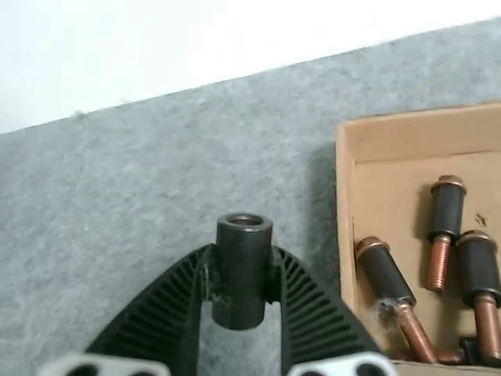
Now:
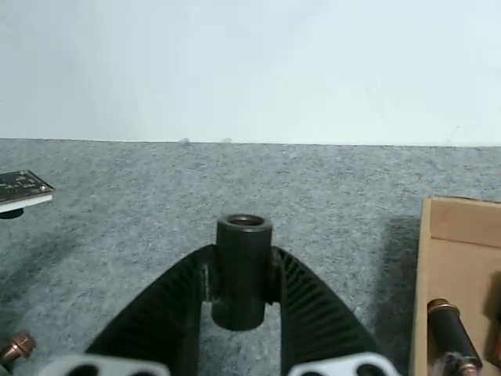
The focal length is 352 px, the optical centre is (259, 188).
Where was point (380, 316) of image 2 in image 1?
[314, 268]
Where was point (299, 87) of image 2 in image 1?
[182, 18]
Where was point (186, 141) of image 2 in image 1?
[79, 113]
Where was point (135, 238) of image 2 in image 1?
[44, 251]
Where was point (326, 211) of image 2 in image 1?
[245, 161]
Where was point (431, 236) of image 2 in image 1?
[355, 163]
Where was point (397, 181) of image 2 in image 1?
[314, 104]
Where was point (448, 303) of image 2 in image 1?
[377, 240]
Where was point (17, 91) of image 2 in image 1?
out of view
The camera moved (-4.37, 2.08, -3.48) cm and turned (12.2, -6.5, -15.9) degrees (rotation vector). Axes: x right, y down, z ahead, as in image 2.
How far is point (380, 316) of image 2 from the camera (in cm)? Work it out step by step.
Match in image 1: (314, 268)
Lens distortion: small
Corrected for the turn = (314, 268) rotated by (-12.2, 6.5, 15.9) degrees = (324, 374)
Disparity in y = 374 - 316 = 58 px
Pixels from centre = 374 - 188 = 186 px
Depth = (focal length × move down - pixels from centre × move ahead) / disparity = (352 × 2.08 - 186 × (-3.48)) / 58 = (732.16 - (-647.28)) / 58 = 1379.44 / 58 = 23.8 cm
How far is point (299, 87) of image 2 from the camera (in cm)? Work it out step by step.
Match in image 1: (182, 18)
Lens distortion: small
Corrected for the turn = (182, 18) rotated by (-12.2, 6.5, 15.9) degrees = (262, 96)
Disparity in x = 262 - 299 = -37 px
Pixels from centre = 262 - 259 = 3 px
Depth = (focal length × move right - pixels from centre × move ahead) / disparity = (352 × (-4.37) - 3 × (-3.48)) / (-37) = (-1538.24 - (-10.44)) / (-37) = -1527.8 / (-37) = 41.3 cm
